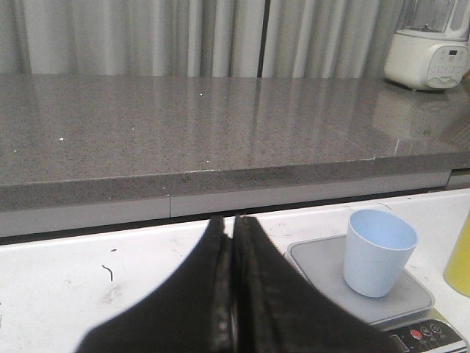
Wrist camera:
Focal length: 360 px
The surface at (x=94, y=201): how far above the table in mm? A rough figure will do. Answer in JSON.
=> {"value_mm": 57}
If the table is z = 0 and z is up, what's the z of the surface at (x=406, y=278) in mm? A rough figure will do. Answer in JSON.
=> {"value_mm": 36}
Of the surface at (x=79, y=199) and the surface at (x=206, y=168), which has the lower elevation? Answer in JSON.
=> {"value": "surface at (x=79, y=199)"}
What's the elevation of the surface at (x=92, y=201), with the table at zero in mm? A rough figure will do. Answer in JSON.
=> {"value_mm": 57}
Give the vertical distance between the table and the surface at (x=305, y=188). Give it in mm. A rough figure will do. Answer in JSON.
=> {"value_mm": 39}
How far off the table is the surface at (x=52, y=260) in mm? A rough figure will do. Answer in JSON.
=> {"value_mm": 0}
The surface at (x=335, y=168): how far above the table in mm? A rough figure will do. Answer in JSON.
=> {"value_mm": 83}
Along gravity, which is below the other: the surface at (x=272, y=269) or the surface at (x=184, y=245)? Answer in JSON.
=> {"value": "surface at (x=184, y=245)"}
